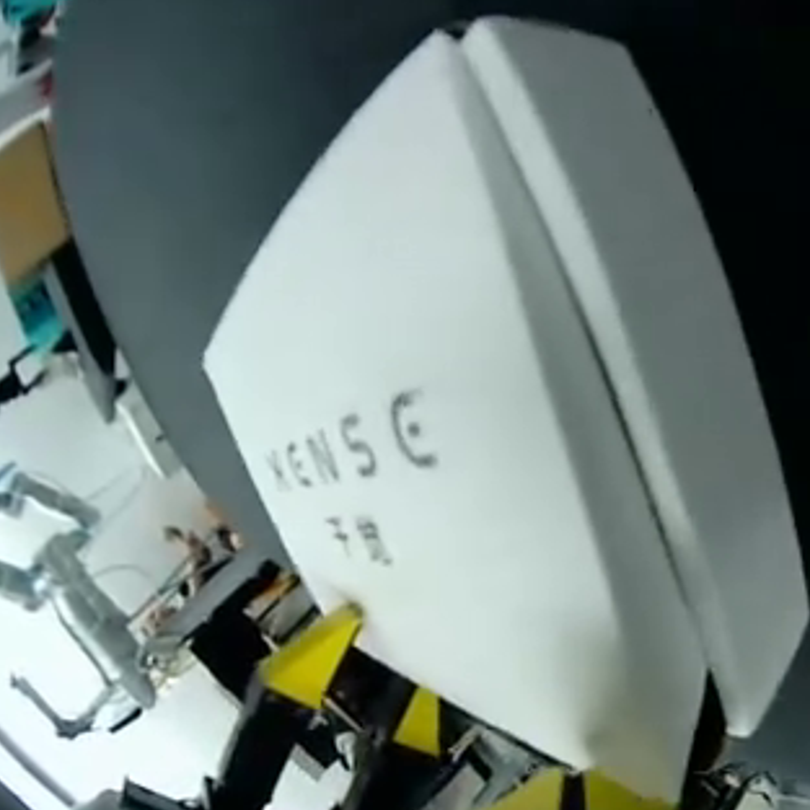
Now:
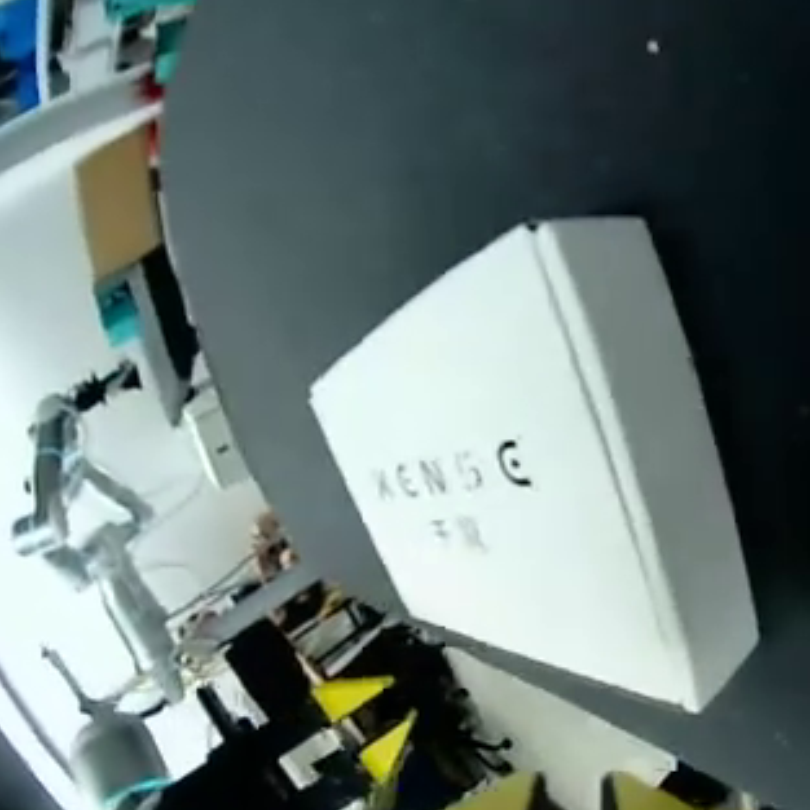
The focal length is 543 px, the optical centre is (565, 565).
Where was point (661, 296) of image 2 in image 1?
[661, 136]
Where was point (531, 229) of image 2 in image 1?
[453, 35]
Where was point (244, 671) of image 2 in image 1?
[211, 661]
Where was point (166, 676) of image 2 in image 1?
[136, 683]
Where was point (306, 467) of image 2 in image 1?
[226, 446]
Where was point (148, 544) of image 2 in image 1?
[97, 550]
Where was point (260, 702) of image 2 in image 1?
[232, 689]
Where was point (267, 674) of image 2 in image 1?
[234, 659]
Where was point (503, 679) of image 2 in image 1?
hidden
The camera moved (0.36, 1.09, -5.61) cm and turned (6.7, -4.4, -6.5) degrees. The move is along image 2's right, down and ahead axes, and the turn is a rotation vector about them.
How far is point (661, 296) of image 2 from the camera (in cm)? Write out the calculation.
Same point in image 1: (661, 136)
Lens distortion: too large to triangulate
Depth by eye ~ 13.2 cm
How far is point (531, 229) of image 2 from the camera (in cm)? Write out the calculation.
Same point in image 1: (453, 35)
Lens distortion: too large to triangulate
Depth by eye ~ 10.9 cm
